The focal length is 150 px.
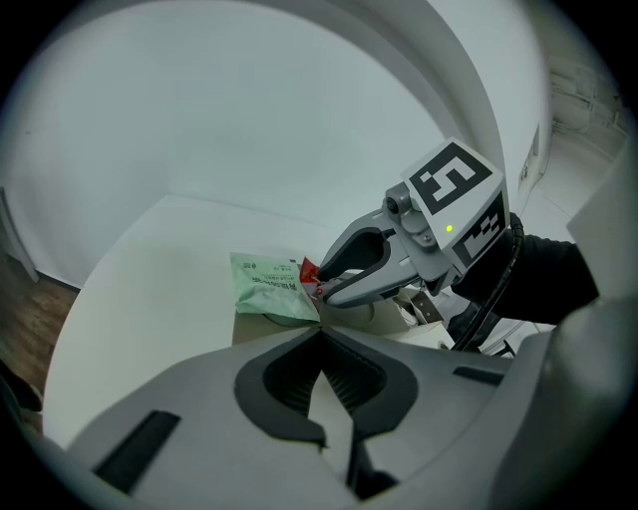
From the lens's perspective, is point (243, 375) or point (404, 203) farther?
point (404, 203)

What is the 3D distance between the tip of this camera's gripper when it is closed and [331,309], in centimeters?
7.2

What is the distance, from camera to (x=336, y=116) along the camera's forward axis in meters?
0.327

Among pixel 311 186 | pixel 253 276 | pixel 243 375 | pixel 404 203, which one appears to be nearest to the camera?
pixel 243 375

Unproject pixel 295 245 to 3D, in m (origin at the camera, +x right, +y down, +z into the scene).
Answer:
(-0.059, -0.024, 0.376)

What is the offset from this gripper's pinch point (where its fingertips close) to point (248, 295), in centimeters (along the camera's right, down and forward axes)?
(-7.5, -1.4, 2.4)

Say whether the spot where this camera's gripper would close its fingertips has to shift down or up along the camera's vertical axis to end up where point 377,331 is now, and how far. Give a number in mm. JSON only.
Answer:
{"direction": "down", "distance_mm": 48}

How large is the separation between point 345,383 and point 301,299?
104mm

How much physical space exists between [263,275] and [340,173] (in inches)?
16.31

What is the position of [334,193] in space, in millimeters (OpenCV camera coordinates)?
(52, -205, 481)

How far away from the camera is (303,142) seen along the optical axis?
0.358 m

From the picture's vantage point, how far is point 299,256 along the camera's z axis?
1.146 feet

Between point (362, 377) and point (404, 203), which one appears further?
point (404, 203)

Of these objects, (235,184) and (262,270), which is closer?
(262,270)

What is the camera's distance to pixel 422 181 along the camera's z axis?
0.099 metres

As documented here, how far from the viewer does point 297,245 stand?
14.96 inches

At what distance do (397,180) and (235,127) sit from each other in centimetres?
55.9

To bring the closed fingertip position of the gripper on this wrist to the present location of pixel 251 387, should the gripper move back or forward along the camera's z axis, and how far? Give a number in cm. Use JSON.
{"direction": "back", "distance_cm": 6.8}

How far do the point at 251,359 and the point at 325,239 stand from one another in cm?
42.8

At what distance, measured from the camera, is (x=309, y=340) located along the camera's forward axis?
90 millimetres

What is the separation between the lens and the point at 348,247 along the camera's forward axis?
0.177 m

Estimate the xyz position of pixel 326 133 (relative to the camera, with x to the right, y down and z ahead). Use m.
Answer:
(0.021, -0.340, 0.355)

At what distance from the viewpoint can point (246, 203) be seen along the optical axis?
1.373 feet

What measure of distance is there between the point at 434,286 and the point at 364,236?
9.0cm

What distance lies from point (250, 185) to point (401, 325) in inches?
19.10

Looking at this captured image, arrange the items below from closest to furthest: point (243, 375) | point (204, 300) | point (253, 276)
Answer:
1. point (243, 375)
2. point (253, 276)
3. point (204, 300)

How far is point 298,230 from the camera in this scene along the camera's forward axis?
443 mm
